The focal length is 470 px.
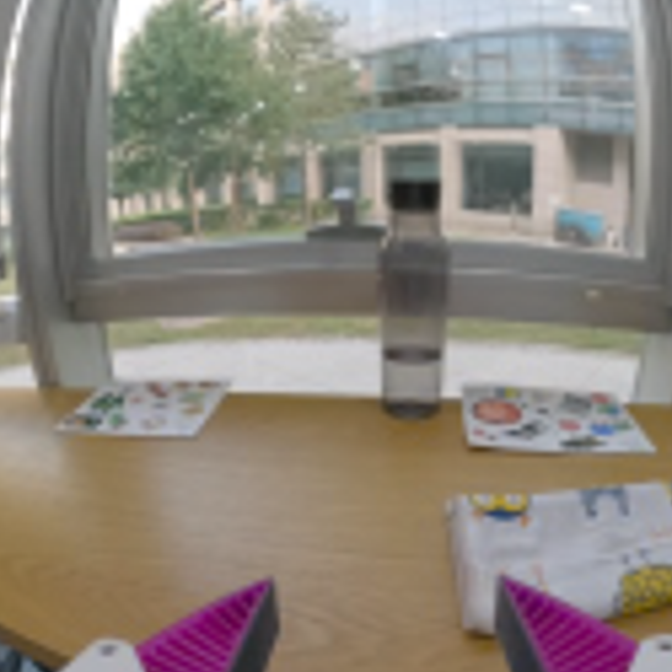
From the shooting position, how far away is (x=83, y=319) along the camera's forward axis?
0.675m

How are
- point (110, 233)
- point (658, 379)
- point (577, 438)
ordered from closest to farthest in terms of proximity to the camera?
point (577, 438) < point (658, 379) < point (110, 233)

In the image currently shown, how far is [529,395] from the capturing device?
534 millimetres

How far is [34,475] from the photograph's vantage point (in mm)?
417

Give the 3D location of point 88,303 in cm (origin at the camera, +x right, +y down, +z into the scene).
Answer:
(-38.6, -6.2, 66.1)

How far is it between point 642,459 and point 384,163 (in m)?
0.483

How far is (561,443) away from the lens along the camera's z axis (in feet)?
1.405

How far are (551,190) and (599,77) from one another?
0.642 feet

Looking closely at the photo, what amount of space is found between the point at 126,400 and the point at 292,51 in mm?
532

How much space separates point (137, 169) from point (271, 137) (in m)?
0.228

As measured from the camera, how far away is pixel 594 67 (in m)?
0.499

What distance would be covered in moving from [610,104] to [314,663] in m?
0.710

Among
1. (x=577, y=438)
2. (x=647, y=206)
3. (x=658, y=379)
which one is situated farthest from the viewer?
(x=658, y=379)

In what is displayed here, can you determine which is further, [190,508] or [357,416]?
[357,416]

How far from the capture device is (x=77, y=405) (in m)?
0.576

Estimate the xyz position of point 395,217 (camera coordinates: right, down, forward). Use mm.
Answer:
(56, -117, 451)

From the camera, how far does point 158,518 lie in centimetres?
35.7

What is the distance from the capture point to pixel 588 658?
0.078 meters

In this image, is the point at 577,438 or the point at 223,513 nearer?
the point at 223,513

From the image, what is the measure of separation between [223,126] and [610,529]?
67.8cm

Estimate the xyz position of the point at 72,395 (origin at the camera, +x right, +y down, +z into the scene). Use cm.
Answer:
(-38.9, 7.3, 61.0)

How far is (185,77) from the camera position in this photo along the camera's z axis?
0.613m

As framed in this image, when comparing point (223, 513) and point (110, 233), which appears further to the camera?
point (110, 233)
